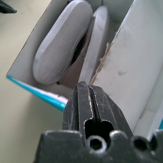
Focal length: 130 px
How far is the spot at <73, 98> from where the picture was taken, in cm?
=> The depth of the spot at <73, 98> is 7.3 cm.
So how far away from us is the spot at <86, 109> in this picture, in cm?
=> The spot at <86, 109> lies at roughly 6.3 cm from the camera.
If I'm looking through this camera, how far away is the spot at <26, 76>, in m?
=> The z-distance from the camera to the spot at <26, 76> is 0.212 m.
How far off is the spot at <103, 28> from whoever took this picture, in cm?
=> The distance from the camera to the spot at <103, 28> is 19.9 cm.
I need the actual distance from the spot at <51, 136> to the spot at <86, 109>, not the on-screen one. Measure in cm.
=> The distance from the spot at <51, 136> to the spot at <86, 109> is 2.1 cm.
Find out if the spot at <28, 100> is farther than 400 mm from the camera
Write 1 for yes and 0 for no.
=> 0
